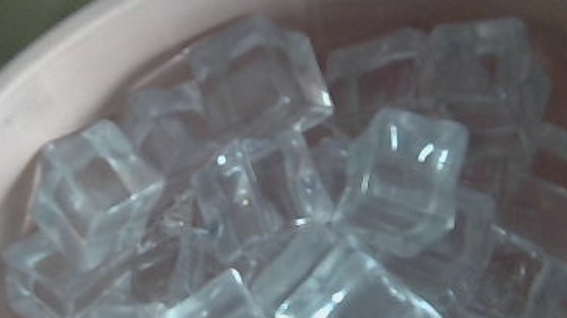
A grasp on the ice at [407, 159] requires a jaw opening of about 23 mm.
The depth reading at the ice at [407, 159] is 155 mm.
